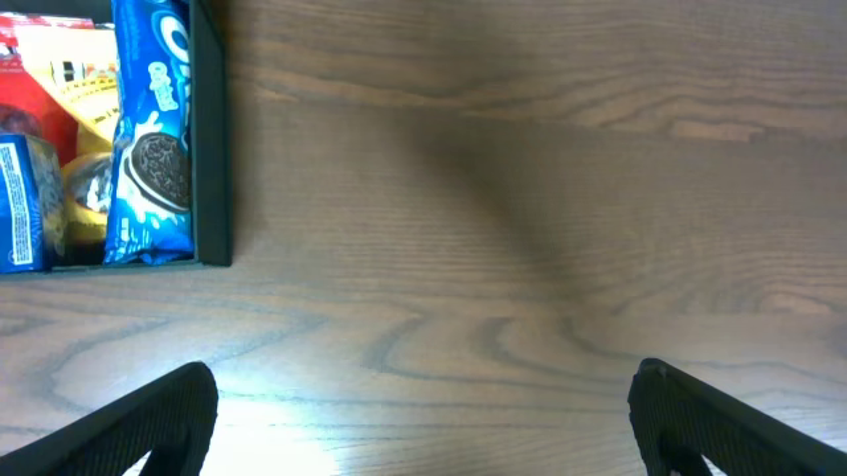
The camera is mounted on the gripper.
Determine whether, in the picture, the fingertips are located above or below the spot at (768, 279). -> below
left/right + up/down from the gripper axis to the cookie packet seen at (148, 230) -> 14.9 cm left and 2.3 cm down
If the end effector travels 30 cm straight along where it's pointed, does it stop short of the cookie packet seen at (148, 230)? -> no
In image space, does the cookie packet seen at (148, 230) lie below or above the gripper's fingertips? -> above
